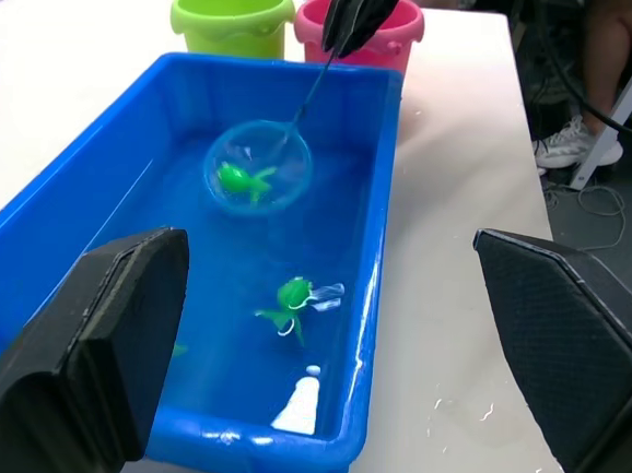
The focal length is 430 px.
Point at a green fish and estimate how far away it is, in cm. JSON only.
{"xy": [235, 179], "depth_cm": 30.7}
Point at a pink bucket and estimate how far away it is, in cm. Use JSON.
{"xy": [388, 48], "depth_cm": 32.2}
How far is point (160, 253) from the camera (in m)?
0.077
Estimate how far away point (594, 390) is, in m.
0.062
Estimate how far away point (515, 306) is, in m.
0.083
